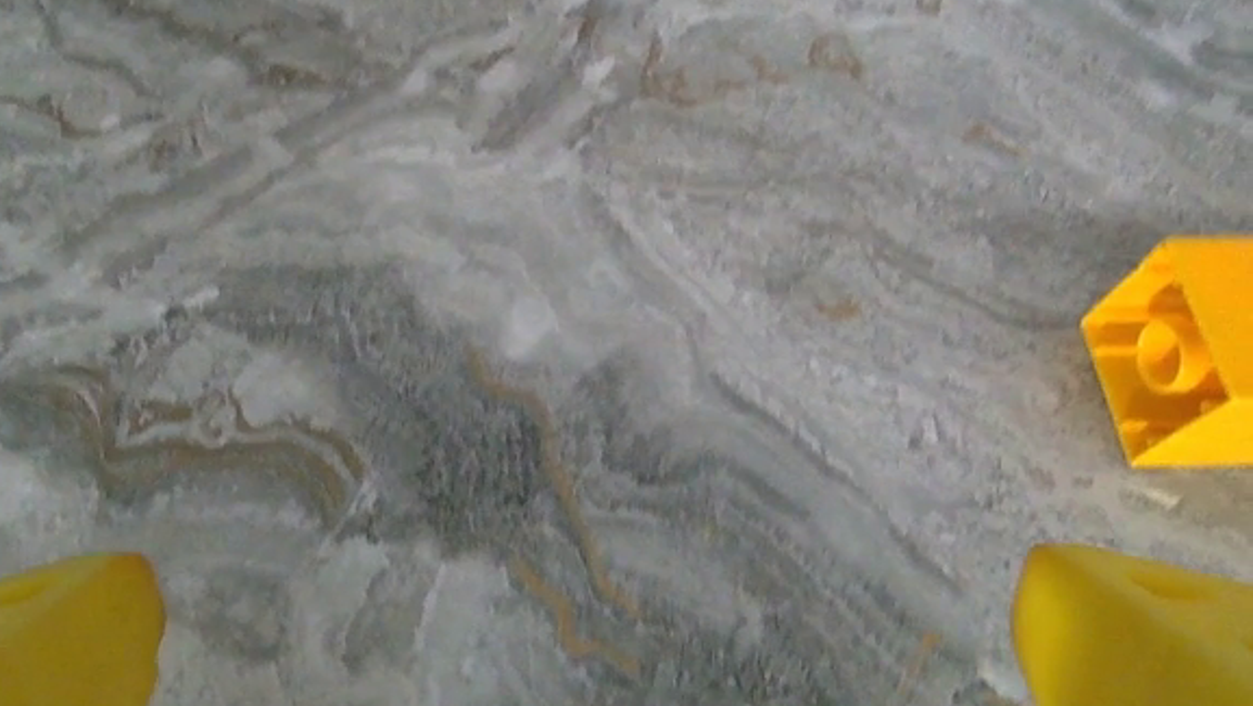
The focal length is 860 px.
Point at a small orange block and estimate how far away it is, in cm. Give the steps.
Position in the image: (1169, 337)
Edge pixels: (1167, 242), (1167, 465)
Size in the image = 465 - 242 = 223 px
Physical size ≈ 4.2 cm
Depth = focal length × physical size / size in the image = 860 × 4.2 / 223 = 16.2 cm
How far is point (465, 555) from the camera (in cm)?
15.8
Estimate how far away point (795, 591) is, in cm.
15.3
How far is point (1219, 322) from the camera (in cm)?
14.1
